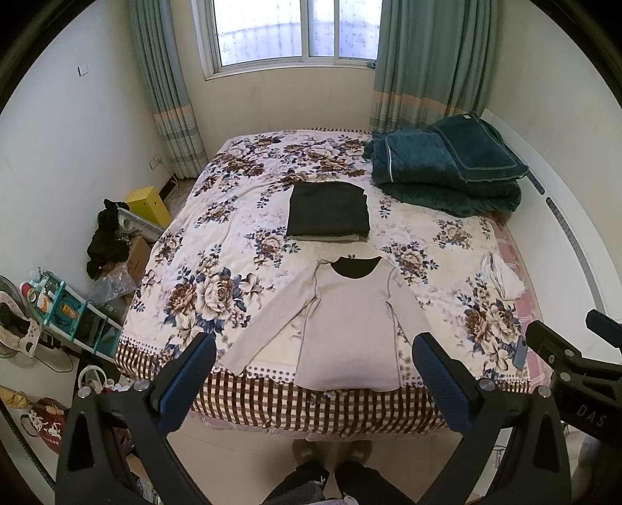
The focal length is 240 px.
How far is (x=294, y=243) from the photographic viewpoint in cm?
97.3

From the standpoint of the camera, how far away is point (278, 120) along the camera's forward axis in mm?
1717

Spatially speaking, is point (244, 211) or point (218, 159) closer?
point (244, 211)

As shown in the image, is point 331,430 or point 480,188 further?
point 480,188

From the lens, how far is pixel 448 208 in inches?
40.02

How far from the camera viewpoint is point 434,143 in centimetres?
100.8

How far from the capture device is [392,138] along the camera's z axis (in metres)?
1.103

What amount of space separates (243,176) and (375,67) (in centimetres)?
121.6

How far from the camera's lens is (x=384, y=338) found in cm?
73.1

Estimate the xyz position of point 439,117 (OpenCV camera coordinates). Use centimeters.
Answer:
(99.9, -115.1, 140.0)

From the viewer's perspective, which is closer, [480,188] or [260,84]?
[480,188]

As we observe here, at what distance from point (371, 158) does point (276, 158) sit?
1.853ft

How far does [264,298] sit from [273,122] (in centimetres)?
160.7

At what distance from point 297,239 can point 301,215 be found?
10.8cm

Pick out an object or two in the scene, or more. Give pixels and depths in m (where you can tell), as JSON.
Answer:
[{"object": "yellow box", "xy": [147, 202], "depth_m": 1.489}, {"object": "crumpled white garment", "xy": [501, 276], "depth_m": 0.813}, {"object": "shelf", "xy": [74, 315]}, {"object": "pillow", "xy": [447, 167], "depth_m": 0.914}]

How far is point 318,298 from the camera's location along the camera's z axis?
833mm

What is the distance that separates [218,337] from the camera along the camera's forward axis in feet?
2.471

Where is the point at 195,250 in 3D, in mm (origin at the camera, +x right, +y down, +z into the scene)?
(-510, -67, 973)
